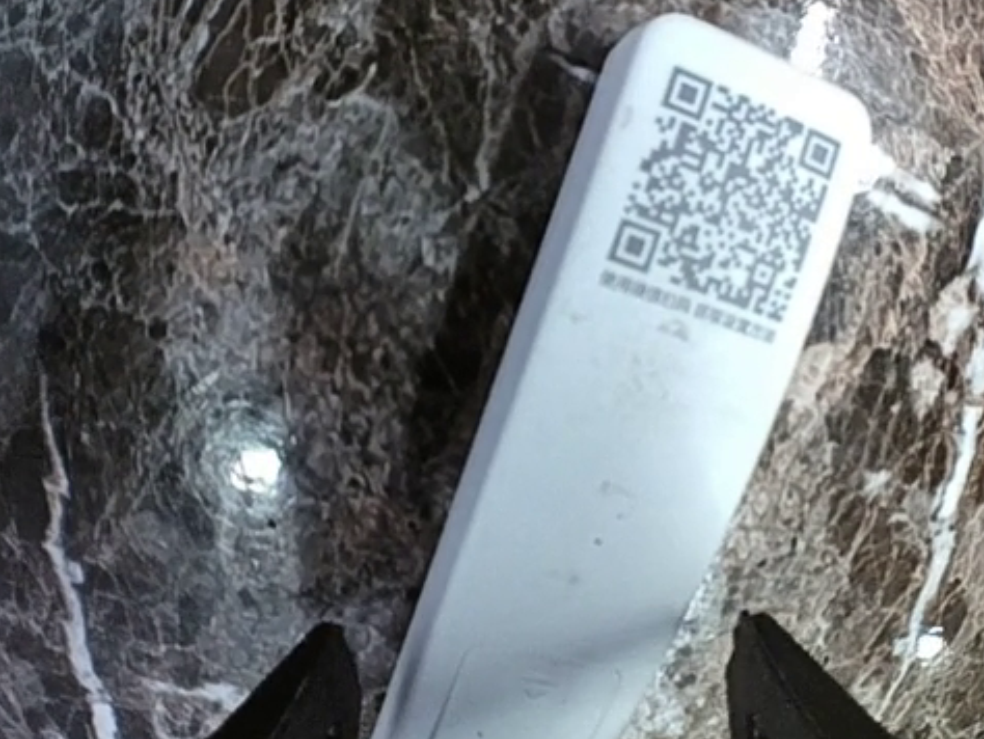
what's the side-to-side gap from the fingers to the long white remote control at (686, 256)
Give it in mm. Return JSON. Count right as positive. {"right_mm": 17}
